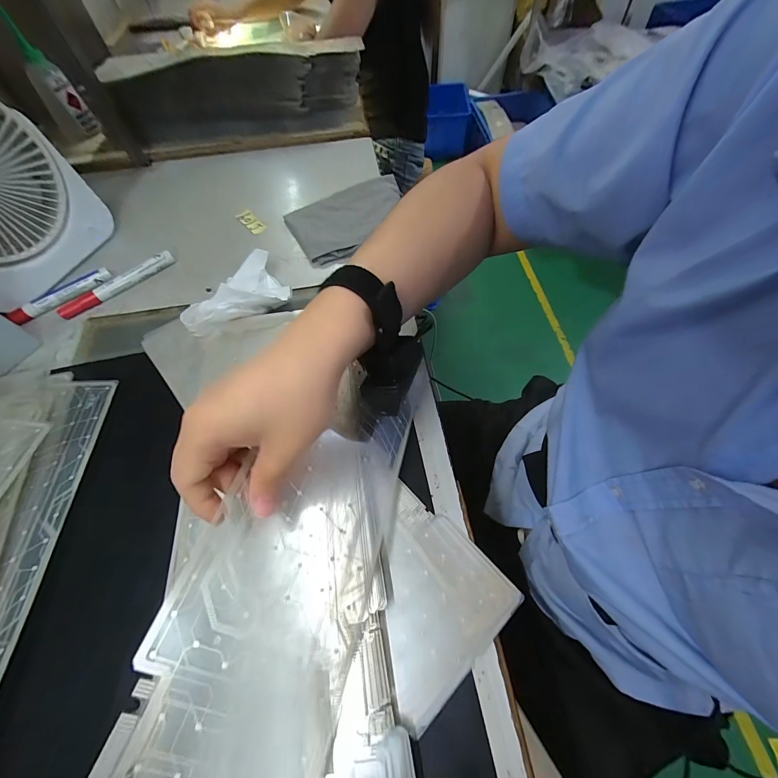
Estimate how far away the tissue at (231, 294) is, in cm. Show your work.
Opposite edges: (184, 325), (268, 252)
Real size across the view ≈ 12.3 cm
Apparent size = √((268 − 184)² + (325 − 252)²) = 111 px
Focal length ≈ 340 px
Depth = focal length × real size ÷ apparent size = 340 × 12.3 ÷ 111 = 37.7 cm
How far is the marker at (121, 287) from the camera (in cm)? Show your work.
Opposite edges: (59, 316), (172, 256)
Real size across the view ≈ 15.6 cm
Apparent size = √((172 − 59)² + (316 − 256)²) = 128 px
Depth = focal length × real size ÷ apparent size = 340 × 15.6 ÷ 128 = 41.4 cm
